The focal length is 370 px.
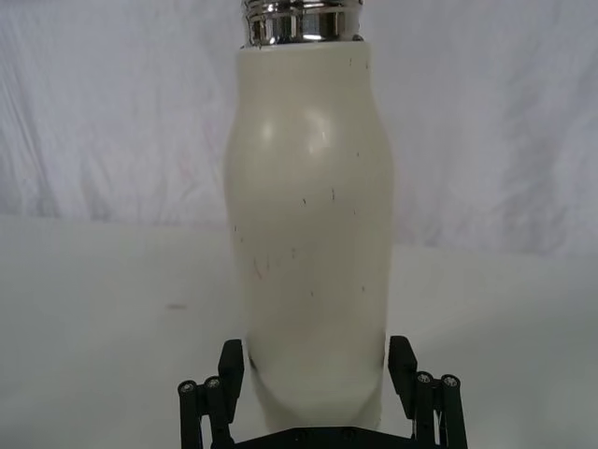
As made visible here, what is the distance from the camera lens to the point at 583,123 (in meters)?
0.392

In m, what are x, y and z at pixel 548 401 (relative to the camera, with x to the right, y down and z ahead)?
(0.154, 0.108, 0.229)

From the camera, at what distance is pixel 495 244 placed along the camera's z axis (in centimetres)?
46.7

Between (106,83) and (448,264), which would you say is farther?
(106,83)

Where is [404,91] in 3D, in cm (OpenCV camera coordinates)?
(11.7, -16.0, 42.1)

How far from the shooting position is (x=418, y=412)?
14.0 centimetres

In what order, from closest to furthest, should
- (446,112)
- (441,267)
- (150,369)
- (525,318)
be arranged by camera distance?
(150,369) < (525,318) < (441,267) < (446,112)

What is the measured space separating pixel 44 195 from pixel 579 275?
78.4 cm

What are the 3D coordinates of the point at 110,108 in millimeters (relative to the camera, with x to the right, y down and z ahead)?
(-283, -180, 541)

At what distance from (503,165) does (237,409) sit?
15.18 inches

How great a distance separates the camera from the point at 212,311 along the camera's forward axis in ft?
1.108

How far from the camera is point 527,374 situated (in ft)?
0.818

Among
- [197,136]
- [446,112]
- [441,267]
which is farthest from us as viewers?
[197,136]

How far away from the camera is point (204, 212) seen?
0.565 meters

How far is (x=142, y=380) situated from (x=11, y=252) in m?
0.351

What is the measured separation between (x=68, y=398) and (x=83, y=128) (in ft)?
1.487

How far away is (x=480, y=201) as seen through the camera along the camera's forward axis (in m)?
0.449

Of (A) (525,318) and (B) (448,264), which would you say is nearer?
(A) (525,318)

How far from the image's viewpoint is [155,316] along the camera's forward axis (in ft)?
1.099

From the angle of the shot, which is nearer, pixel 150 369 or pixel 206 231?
pixel 150 369

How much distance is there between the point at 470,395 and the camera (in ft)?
0.777

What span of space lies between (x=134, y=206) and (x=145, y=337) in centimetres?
34.7

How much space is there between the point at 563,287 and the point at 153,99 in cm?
53.9
